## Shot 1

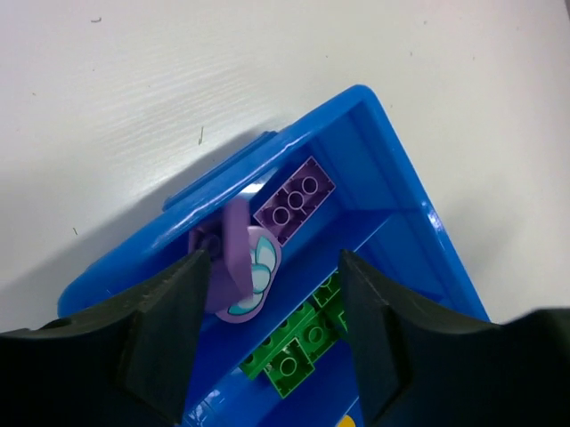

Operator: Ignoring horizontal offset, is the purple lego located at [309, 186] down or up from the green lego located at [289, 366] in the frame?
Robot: up
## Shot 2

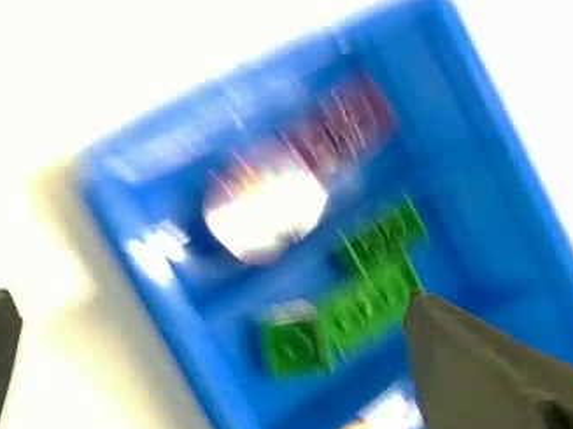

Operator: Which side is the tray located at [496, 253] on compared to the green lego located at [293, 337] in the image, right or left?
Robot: right
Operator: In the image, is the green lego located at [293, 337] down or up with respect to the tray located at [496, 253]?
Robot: down
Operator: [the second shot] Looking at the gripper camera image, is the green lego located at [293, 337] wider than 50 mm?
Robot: no
